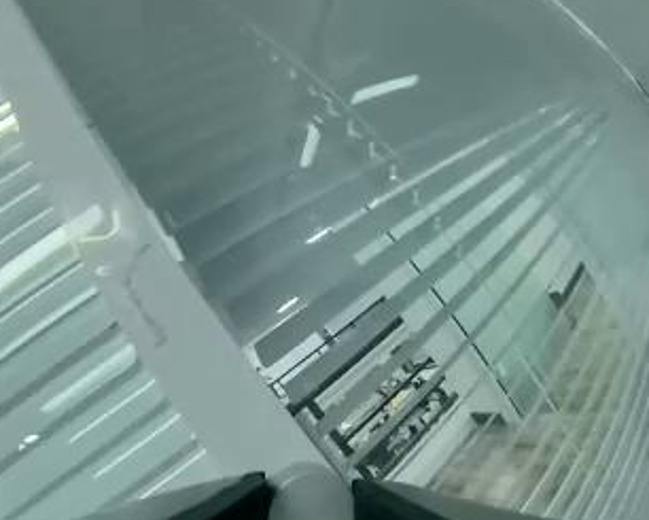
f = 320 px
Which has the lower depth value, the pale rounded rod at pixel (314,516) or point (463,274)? pale rounded rod at pixel (314,516)
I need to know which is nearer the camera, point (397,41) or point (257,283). point (257,283)
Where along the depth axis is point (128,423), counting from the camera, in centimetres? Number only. 10.7
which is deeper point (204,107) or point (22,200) point (204,107)
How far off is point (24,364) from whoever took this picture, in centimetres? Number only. 10.3
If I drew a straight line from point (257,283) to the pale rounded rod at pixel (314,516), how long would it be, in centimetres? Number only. 10.6
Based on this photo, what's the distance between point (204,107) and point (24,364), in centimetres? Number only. 18.2
